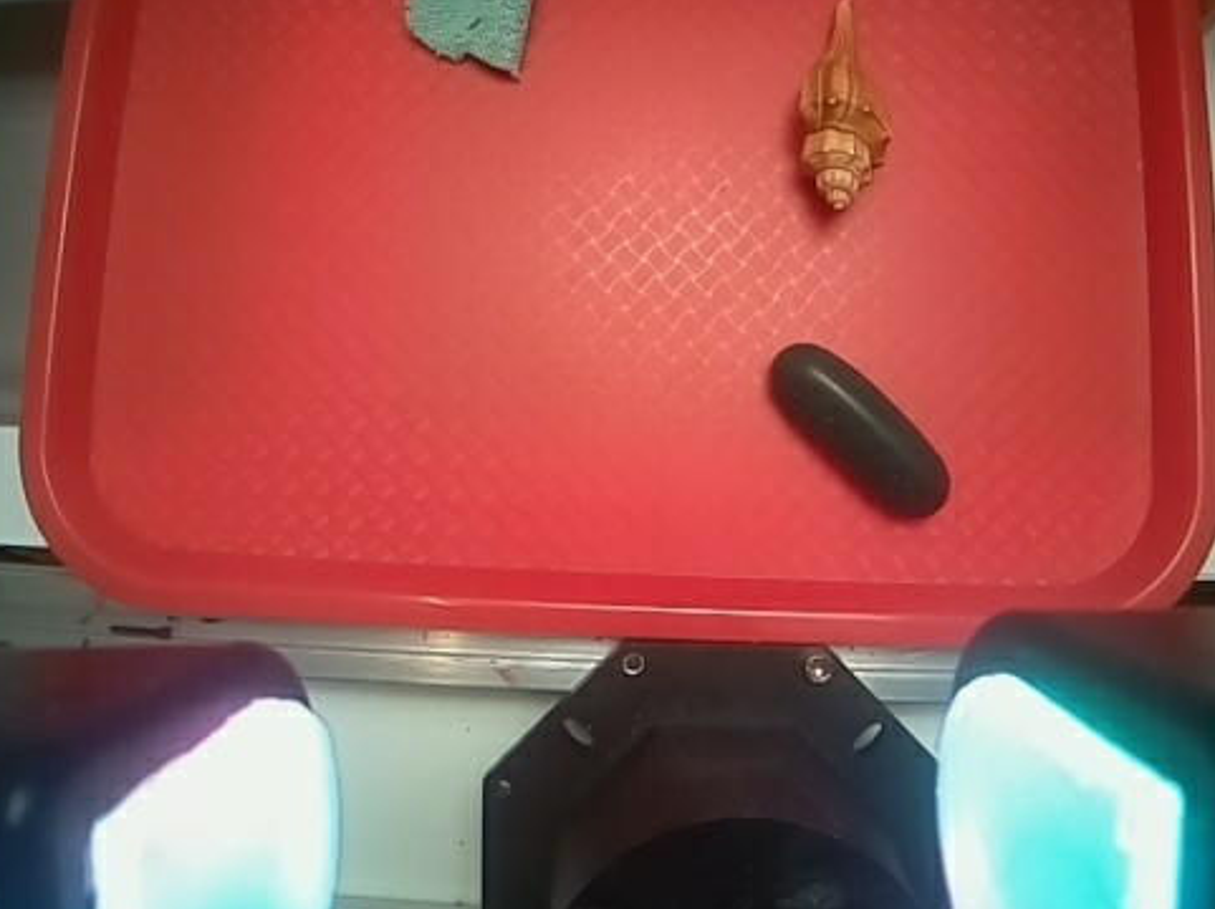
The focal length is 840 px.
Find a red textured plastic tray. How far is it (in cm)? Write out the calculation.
Location: (599, 602)
Opposite edges: (49, 191), (1212, 239)
Span in the image = sqrt((1212 - 49)^2 + (239 - 191)^2) = 1164 px
Physical span ≈ 41.1 cm
Distance = focal length * physical span / span in the image = 840 * 41.1 / 1164 = 29.7 cm
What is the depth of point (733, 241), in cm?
29.3
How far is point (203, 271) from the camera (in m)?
0.294
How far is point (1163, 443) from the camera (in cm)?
28.1
